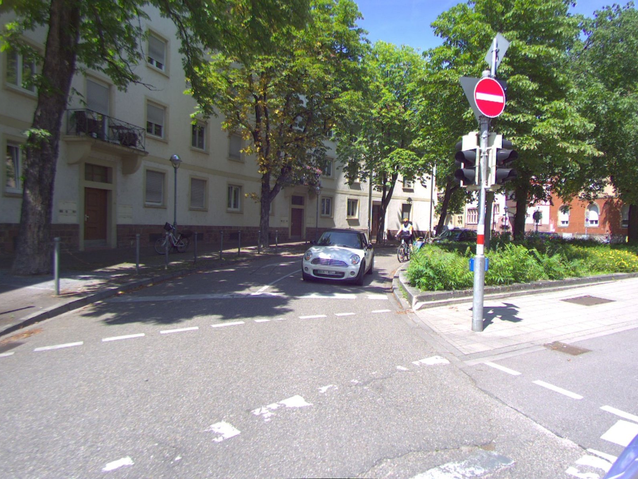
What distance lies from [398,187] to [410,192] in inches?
61.4

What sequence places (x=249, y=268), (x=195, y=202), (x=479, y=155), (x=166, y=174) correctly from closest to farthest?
1. (x=479, y=155)
2. (x=249, y=268)
3. (x=166, y=174)
4. (x=195, y=202)

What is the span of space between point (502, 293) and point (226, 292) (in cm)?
611

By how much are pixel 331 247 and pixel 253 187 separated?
15.9 meters

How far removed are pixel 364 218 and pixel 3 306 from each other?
1158 inches

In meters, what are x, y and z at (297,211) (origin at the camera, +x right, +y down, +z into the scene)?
(-1.58, -1.98, 29.40)

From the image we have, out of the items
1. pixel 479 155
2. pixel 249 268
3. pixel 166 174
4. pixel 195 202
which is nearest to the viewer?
pixel 479 155

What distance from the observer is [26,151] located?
8.80 meters

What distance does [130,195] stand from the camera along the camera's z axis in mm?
17383

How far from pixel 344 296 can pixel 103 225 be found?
12.3 meters

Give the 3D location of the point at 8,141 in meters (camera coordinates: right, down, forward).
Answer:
(-9.40, -2.87, 12.36)

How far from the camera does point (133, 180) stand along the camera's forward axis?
17.5 meters

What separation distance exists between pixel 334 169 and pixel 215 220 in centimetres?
1229

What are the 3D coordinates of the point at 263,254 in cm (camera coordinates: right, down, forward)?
(-239, 65, 1736)

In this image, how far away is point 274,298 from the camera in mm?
7997

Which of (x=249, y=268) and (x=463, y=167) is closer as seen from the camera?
(x=463, y=167)

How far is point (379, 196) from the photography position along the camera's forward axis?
35.3m

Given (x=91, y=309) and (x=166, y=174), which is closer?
(x=91, y=309)

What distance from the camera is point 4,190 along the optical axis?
1210cm

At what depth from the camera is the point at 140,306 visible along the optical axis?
23.6ft

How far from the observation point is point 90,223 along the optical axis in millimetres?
15774

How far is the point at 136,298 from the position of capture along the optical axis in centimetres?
790
